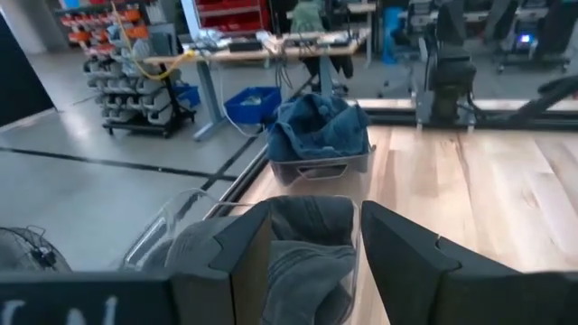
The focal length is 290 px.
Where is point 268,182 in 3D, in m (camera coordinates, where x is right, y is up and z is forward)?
(-0.046, -0.035, 0.595)

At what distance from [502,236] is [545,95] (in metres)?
0.42

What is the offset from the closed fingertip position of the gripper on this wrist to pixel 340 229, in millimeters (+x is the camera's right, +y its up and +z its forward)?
(42, -50, 203)

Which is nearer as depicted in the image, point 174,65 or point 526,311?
point 526,311

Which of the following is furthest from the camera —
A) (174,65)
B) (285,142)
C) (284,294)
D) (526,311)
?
(174,65)

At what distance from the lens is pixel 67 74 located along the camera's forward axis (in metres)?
5.38

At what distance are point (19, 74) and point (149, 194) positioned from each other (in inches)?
133.20

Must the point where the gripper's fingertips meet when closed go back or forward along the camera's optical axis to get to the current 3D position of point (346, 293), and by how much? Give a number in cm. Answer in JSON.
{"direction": "forward", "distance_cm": 13.7}

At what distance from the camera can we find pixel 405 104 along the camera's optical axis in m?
0.82

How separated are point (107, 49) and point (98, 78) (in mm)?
376

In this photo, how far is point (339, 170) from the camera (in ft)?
1.47

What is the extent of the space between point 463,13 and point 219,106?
3056 mm

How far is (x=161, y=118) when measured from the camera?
3.02 meters

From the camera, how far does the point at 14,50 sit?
383.7 cm

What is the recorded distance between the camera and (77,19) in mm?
2780

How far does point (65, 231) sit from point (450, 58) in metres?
2.38

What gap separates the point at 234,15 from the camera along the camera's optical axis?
464.1 centimetres

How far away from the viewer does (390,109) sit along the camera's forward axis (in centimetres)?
78.9

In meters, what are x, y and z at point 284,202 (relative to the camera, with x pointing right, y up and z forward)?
(-0.007, -0.040, 0.318)

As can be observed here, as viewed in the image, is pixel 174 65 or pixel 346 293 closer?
pixel 346 293

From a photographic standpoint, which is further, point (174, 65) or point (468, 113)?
point (174, 65)

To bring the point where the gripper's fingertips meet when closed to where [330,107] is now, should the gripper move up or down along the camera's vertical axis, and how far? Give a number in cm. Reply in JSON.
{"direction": "up", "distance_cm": 12.0}

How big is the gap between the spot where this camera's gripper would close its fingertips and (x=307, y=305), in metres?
0.12

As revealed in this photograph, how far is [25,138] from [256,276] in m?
4.83

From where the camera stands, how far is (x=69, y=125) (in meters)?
3.83

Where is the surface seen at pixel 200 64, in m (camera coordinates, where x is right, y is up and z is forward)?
(-0.875, 0.977, 2.817)

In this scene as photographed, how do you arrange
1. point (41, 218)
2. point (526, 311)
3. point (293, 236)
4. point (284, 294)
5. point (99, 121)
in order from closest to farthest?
point (526, 311) < point (284, 294) < point (293, 236) < point (41, 218) < point (99, 121)
